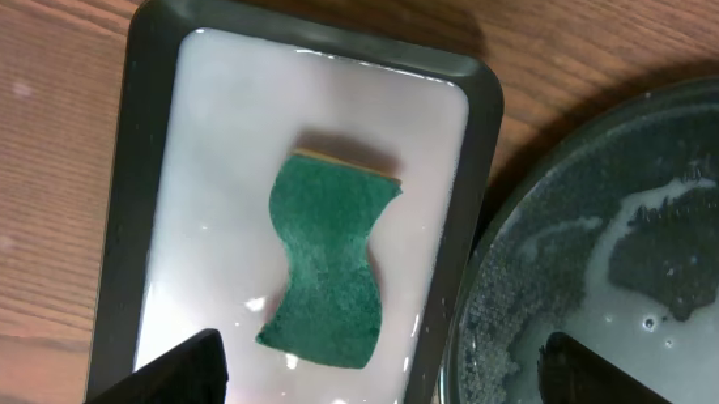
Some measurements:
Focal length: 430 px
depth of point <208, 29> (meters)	0.241
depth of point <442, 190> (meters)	0.256
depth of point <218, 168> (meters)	0.252
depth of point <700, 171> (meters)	0.257
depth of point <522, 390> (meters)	0.275
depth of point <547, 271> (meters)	0.264
